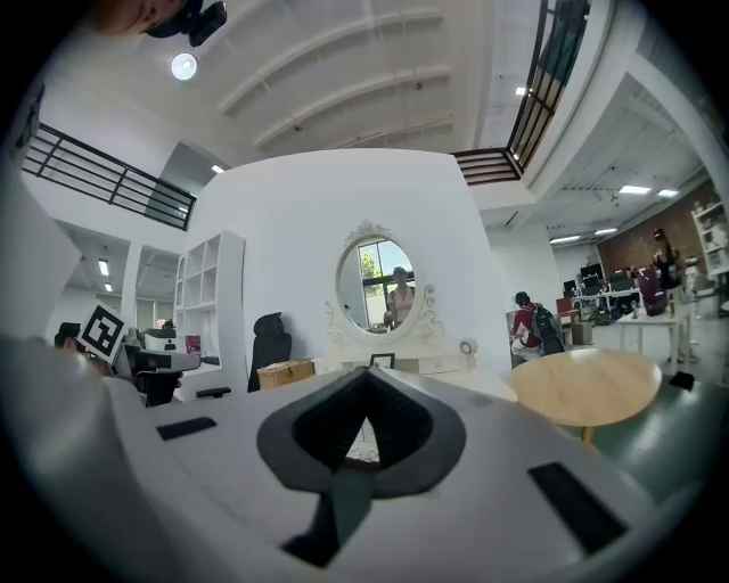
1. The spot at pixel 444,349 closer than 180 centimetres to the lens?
Yes.
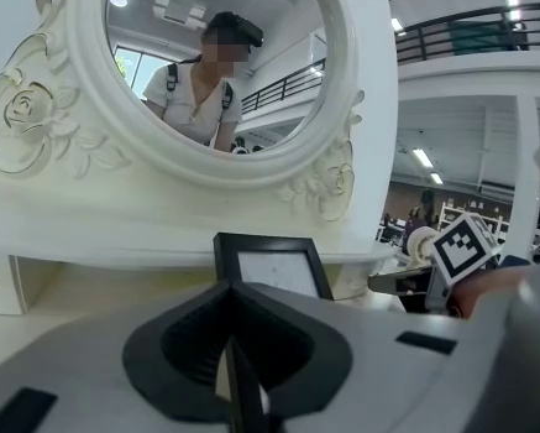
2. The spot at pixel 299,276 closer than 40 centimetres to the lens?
Yes.
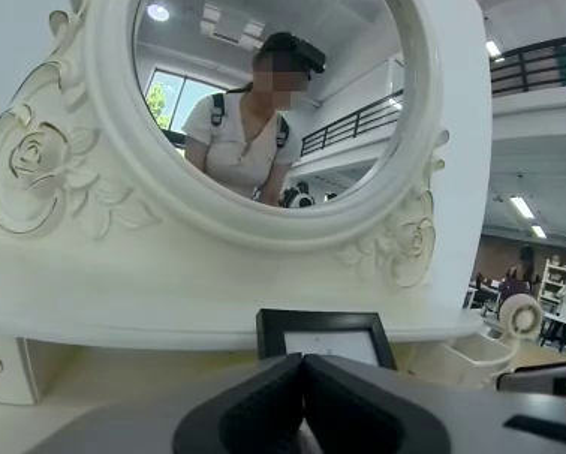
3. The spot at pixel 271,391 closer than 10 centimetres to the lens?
Yes.
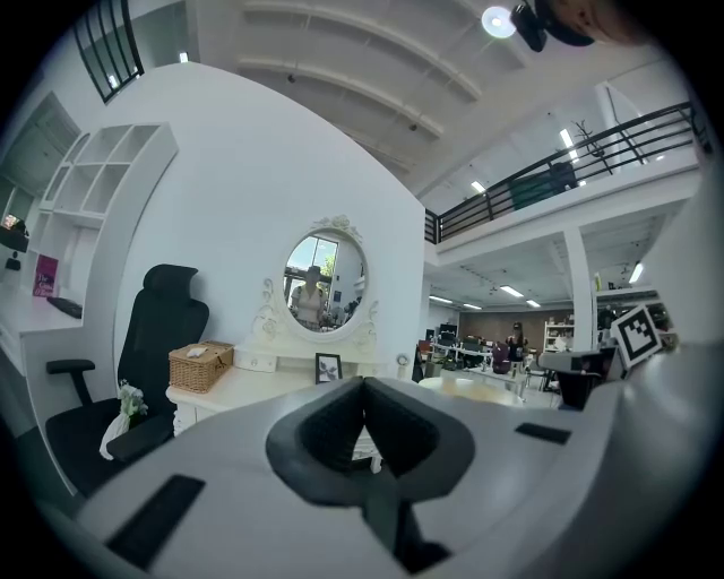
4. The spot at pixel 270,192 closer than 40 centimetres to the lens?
No.
